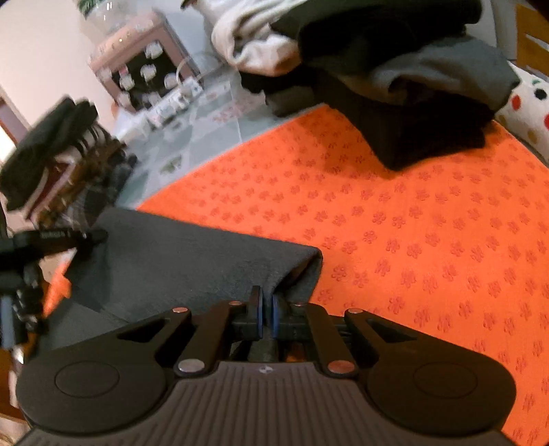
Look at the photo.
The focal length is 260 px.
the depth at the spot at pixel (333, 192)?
Roughly 22.9 cm.
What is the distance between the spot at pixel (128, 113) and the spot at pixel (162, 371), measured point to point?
Roughly 81.4 cm.
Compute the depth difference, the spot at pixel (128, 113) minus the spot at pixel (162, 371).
Roughly 58.7 cm.
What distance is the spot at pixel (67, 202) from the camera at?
Roughly 38.5 cm.
